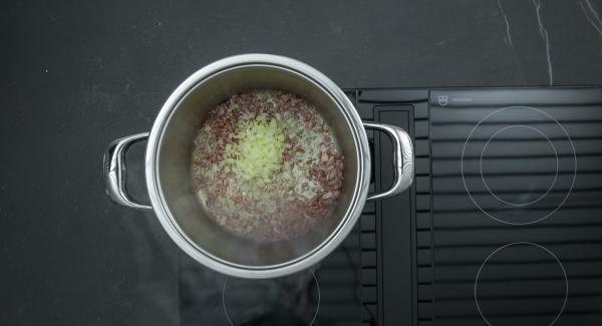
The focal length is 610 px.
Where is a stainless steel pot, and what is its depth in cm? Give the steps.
Position in the image: (180, 150)
Opposite edges: (104, 172), (411, 156)
Apparent span = sqrt((411 - 104)^2 + (172 - 156)^2) = 307 px
Real span ≈ 37.0 cm
Depth = focal length * real span / apparent span = 610 * 37.0 / 307 = 73.5 cm
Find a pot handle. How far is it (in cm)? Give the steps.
Position in the image: (119, 171)
Opposite edges: (119, 204), (121, 137)
Apparent span = sqrt((121 - 119)^2 + (204 - 137)^2) = 67 px
Real span ≈ 8.0 cm
Depth = focal length * real span / apparent span = 610 * 8.0 / 67 = 72.8 cm
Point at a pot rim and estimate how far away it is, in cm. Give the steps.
Position in the image: (340, 226)
Opposite edges: (176, 242), (342, 91)
Apparent span = sqrt((342 - 176)^2 + (242 - 91)^2) = 224 px
Real span ≈ 25.8 cm
Depth = focal length * real span / apparent span = 610 * 25.8 / 224 = 70.3 cm
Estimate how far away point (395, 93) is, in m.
0.82
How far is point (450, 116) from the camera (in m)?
0.83
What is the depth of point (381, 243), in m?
0.82
